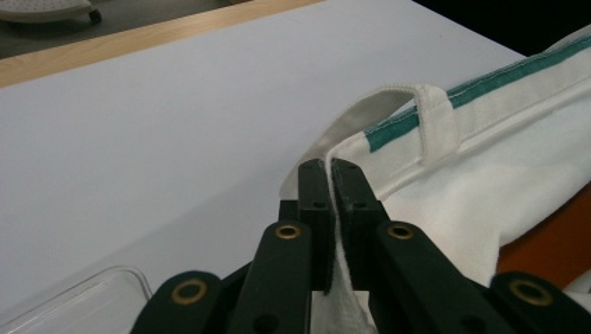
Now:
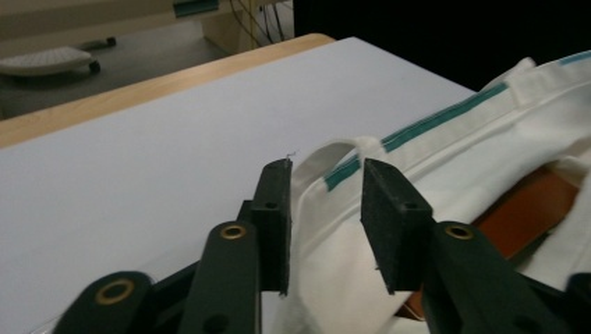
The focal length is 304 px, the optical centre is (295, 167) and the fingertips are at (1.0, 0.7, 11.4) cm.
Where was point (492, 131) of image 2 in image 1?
[580, 94]
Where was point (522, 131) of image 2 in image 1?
out of view
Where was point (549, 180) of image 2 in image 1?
out of view
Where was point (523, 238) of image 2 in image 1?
out of view
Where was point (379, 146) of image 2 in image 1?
[445, 99]
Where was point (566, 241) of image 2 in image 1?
out of view
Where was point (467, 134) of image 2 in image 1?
[552, 94]
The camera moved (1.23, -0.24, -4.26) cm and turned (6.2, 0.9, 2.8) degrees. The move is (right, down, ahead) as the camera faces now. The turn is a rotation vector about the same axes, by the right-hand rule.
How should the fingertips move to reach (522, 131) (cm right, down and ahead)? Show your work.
Same point in image 1: out of view, so can't triangulate
Depth by eye ≈ 25.2 cm
Right of the camera ≈ 19.0 cm
Down from the camera ≈ -3.0 cm
Offset = (right, down, depth) - fingertips = (19.0, -3.0, 25.2) - (1.0, 0.7, 11.4) = (18.0, -3.7, 13.8) cm
If I closed now, would that point be between the fingertips? no
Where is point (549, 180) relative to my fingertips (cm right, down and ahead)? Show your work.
Same point in image 1: out of view, so can't triangulate
Depth by eye ≈ 24.0 cm
Right of the camera ≈ 20.3 cm
Down from the camera ≈ 1.1 cm
Offset = (right, down, depth) - fingertips = (20.3, 1.1, 24.0) - (1.0, 0.7, 11.4) = (19.3, 0.4, 12.6) cm
If I closed now, would that point be between the fingertips? no
